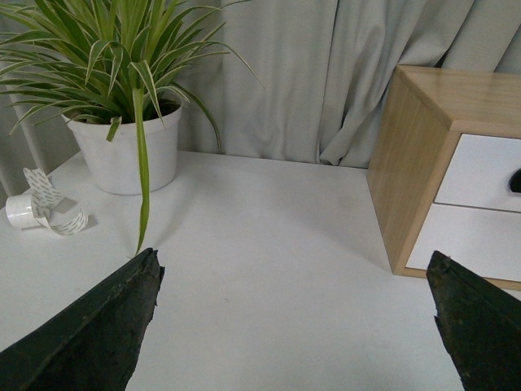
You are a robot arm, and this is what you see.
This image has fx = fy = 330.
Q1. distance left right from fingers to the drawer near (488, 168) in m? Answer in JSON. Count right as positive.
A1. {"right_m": 0.214}

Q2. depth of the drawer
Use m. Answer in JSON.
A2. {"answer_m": 0.315}

